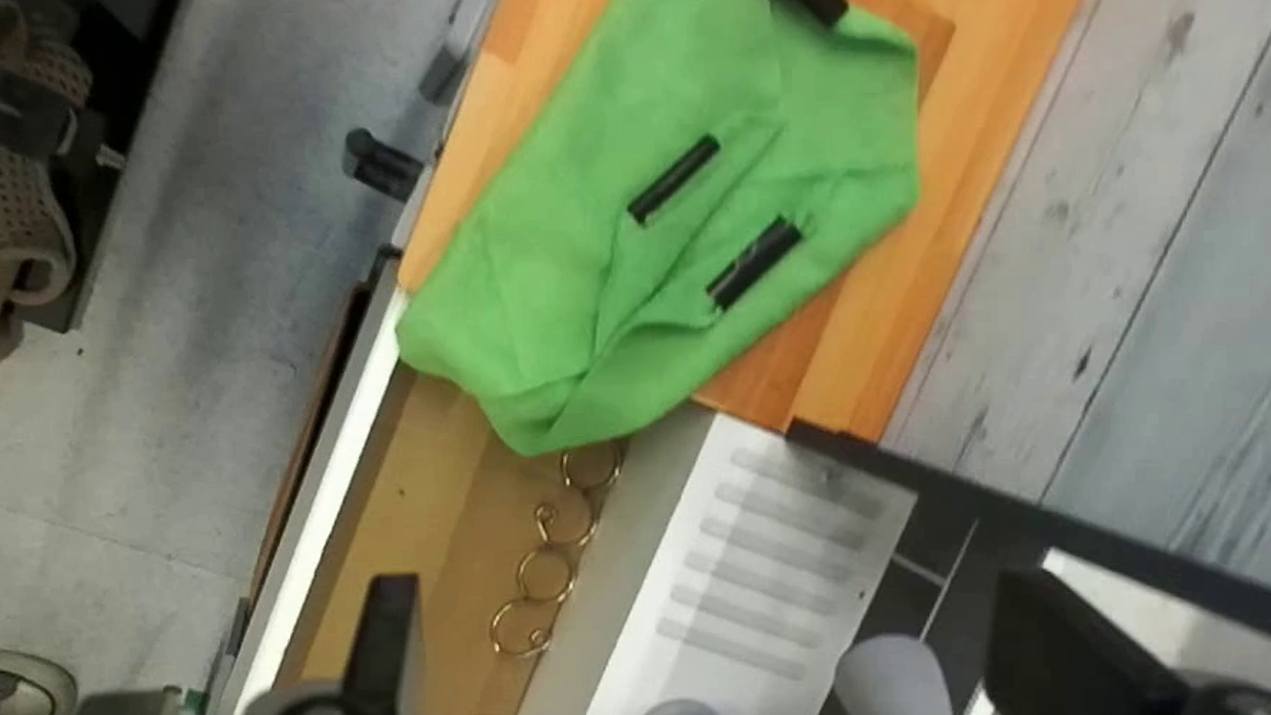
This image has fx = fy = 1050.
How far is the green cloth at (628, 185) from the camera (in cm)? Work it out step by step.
True span ~ 13.7 cm
Opposite edges: (535, 122), (801, 303)
Span in the image = sqrt((801 - 535)**2 + (303 - 122)**2) = 322 px
Distance = focal length * true span / span in the image = 1050 * 13.7 / 322 = 44.7 cm
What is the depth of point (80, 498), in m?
1.037
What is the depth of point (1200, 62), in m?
0.410
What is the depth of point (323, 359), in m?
1.027
